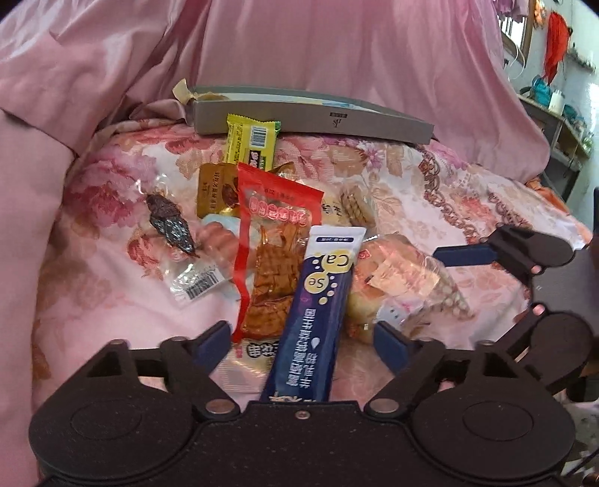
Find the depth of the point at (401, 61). It's roughly 54.6 cm from the lens.
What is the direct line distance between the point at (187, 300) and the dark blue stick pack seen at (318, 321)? I'd say 10.1 cm.
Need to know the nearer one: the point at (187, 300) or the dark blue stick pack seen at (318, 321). The dark blue stick pack seen at (318, 321) is closest.
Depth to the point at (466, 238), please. Roughly 33.7 cm.
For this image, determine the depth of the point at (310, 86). Depth: 50.1 cm.
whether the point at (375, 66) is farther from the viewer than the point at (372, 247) Yes
